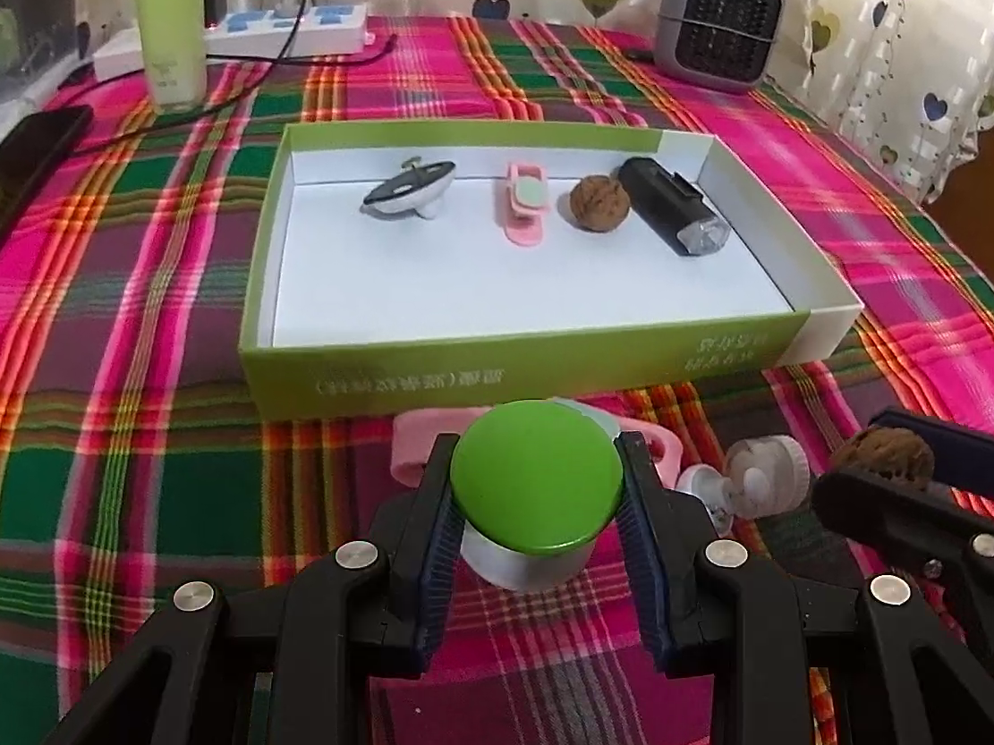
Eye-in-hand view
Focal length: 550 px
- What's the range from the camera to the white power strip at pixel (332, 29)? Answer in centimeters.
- I'd estimate 38.1cm.
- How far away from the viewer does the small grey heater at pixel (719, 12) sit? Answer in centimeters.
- Approximately 42.3cm.
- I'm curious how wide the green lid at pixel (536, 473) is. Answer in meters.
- Approximately 0.032m.
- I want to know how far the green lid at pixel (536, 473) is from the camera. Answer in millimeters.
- Close to 100mm.
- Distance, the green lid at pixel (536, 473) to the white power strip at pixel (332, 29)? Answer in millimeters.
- The distance is about 415mm.
